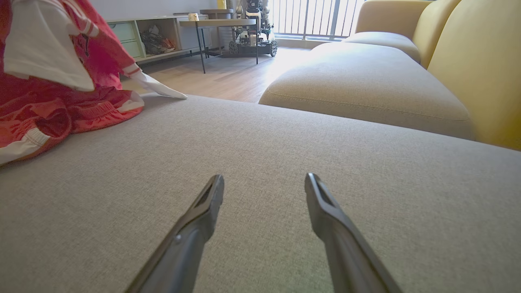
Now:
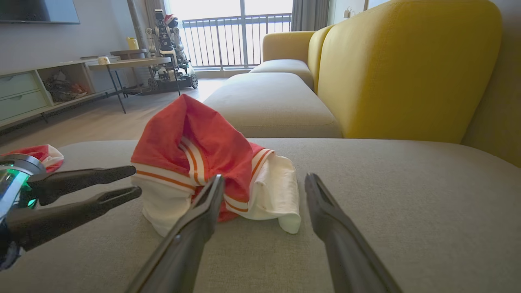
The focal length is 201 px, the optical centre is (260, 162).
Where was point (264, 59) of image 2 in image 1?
[358, 30]
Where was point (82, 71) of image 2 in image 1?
[173, 27]
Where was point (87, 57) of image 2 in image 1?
[179, 13]
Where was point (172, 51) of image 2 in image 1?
[258, 13]
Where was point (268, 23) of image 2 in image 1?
out of view
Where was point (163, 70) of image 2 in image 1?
[245, 34]
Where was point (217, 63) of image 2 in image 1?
[300, 32]
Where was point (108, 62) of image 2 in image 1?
[197, 19]
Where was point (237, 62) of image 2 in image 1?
[323, 32]
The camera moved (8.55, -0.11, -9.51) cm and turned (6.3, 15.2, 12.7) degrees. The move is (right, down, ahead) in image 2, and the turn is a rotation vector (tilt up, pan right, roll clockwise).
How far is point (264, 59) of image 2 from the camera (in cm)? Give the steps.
In image 1: (358, 30)
Lens distortion: small
Corrected for the turn = (358, 30) rotated by (-6.3, -15.2, -12.7) degrees = (270, 57)
Parallax in x = 270 - 264 = 6 px, too small to triangulate
Depth ~ 271.4 cm
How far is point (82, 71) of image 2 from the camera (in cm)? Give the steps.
In image 1: (173, 27)
Lens distortion: too large to triangulate
Depth ~ 202.7 cm
